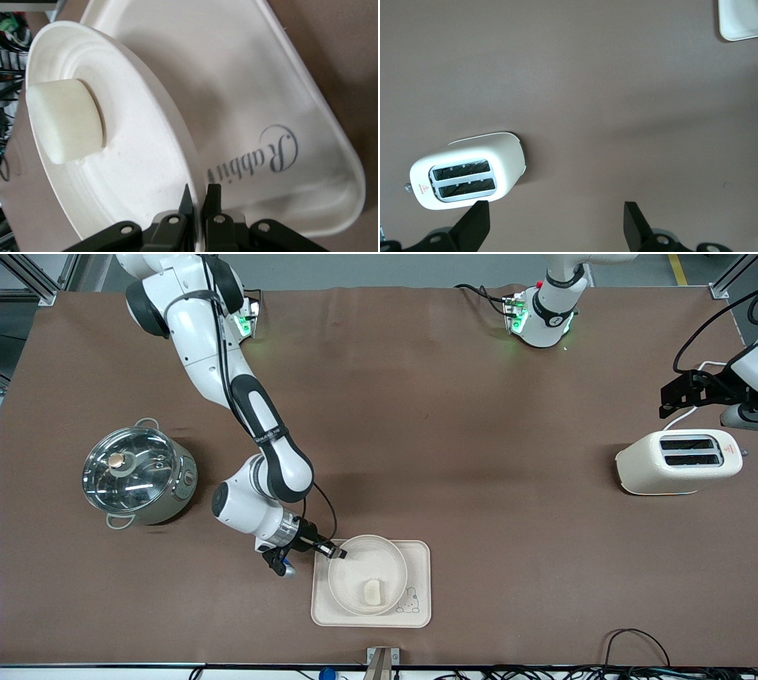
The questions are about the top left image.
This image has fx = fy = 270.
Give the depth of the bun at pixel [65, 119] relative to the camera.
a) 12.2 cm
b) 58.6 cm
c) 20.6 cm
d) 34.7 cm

c

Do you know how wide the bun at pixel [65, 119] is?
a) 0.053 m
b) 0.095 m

a

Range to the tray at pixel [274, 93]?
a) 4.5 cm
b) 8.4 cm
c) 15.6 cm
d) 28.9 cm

c

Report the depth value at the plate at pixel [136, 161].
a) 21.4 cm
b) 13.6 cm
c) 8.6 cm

a

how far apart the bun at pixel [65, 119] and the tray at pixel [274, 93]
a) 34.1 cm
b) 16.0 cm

b

